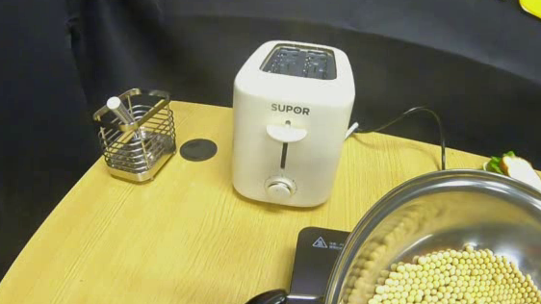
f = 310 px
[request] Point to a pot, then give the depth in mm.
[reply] (478, 295), 176 millimeters
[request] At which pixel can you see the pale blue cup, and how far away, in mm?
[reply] No pale blue cup in view, so I can't say.
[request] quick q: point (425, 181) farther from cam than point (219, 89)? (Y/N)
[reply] N
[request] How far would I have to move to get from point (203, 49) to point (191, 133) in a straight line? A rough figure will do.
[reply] 198 millimeters
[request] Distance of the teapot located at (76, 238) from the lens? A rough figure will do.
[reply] I can't answer that: there isn't a teapot in the photo.
